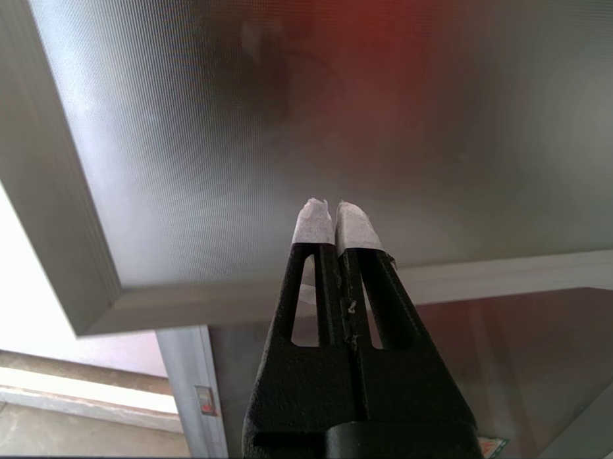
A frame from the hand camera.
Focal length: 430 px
Does the spot at <411, 38> appear deeper in the image than the spot at <159, 408>?
Options: Yes | No
-> No
Checking: how far is the spot at <545, 98> from my camera right now?
Options: 10.8 inches | 22.0 inches
-> 10.8 inches
What's the camera depth reading for the spot at <98, 369>?
Options: 14.2 inches | 28.7 inches | 40.7 inches | 20.2 inches
-> 40.7 inches
Estimate the real-world distance between the spot at <411, 38> and the spot at <98, 369>.
Options: 91.8 inches | 42.2 inches
-> 42.2 inches
So how far is the spot at <545, 98> from the spot at <4, 329>?
Options: 46.1 inches | 65.3 inches
-> 46.1 inches
what is distance of the spot at <570, 108> to the camera
Options: 5.7 inches | 10.9 inches
-> 10.9 inches
